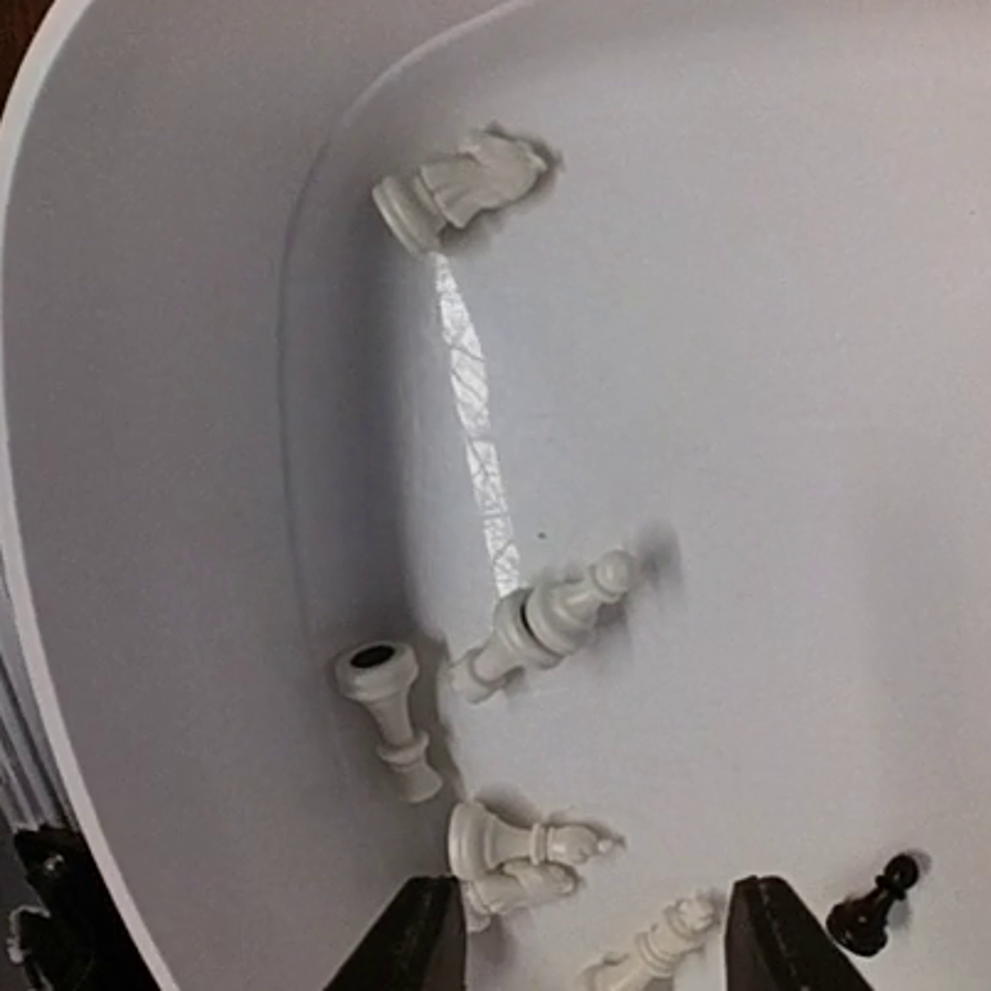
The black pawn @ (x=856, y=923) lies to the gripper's right.
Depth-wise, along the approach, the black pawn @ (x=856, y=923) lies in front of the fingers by 4.7 centimeters.
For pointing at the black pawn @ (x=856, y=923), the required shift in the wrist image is down.
